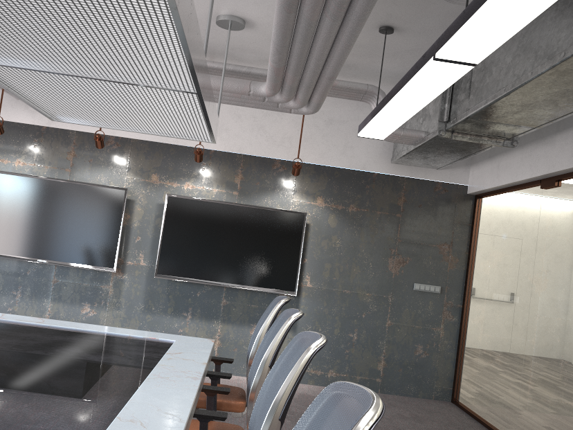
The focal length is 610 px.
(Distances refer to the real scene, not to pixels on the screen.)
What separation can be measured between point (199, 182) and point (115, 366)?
404cm

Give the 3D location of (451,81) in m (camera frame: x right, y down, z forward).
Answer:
(0.86, -0.69, 3.20)

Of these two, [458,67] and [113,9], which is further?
[458,67]

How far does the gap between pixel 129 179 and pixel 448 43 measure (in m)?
5.02

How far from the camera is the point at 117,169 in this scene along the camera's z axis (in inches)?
277

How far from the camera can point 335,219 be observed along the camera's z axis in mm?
7165

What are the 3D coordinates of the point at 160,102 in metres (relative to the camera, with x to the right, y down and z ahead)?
(-0.81, -0.72, 3.97)

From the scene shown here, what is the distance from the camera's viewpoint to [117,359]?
340 centimetres

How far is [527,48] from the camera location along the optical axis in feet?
12.5

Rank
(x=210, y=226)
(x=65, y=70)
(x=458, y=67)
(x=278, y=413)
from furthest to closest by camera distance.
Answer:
(x=210, y=226) → (x=65, y=70) → (x=458, y=67) → (x=278, y=413)

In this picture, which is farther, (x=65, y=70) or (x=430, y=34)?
(x=430, y=34)

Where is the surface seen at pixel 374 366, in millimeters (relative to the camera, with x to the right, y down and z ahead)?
(1014, 1757, 7099)

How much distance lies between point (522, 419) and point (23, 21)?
16.5 ft

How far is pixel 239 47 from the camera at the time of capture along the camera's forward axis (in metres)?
5.89

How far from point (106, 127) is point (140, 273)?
237 centimetres

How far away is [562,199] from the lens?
5.27 m

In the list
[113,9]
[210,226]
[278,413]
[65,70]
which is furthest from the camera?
[210,226]

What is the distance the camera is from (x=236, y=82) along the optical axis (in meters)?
5.37

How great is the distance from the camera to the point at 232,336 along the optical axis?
7013 millimetres

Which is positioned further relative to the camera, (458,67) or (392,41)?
(392,41)

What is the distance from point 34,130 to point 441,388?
5556mm

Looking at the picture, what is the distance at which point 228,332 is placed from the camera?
701 cm

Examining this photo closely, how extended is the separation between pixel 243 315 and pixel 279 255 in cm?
81
